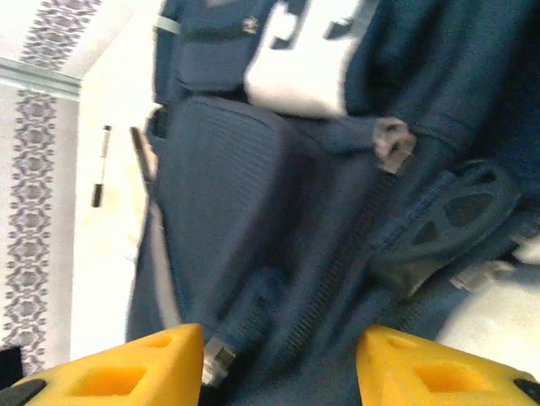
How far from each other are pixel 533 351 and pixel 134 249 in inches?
18.30

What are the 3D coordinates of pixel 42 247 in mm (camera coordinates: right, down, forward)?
(-479, 93, 760)

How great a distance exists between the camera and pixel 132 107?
1.779 ft

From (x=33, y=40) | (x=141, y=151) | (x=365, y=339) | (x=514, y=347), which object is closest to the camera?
(x=365, y=339)

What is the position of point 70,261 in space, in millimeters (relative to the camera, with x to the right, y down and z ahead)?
(-436, 129, 790)

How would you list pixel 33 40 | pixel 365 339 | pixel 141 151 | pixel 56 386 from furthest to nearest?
1. pixel 33 40
2. pixel 141 151
3. pixel 365 339
4. pixel 56 386

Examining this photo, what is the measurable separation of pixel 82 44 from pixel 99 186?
271 mm

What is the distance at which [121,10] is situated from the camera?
57.4cm

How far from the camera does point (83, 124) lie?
29.25 inches

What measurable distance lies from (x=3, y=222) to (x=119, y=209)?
0.342 m

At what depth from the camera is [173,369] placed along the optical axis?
7.0cm

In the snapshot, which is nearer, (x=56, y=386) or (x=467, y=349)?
(x=56, y=386)

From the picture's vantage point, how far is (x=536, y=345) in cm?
15.7

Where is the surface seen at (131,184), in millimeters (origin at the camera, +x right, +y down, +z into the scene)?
(-203, -27, 529)

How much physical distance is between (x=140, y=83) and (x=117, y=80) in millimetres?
106

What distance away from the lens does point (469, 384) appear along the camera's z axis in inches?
2.61

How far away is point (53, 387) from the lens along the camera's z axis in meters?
0.062

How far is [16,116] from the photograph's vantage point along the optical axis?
75.6 centimetres

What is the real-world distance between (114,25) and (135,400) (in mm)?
686

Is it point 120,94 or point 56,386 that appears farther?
point 120,94

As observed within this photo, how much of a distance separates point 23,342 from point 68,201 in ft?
0.977

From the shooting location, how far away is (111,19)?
594mm
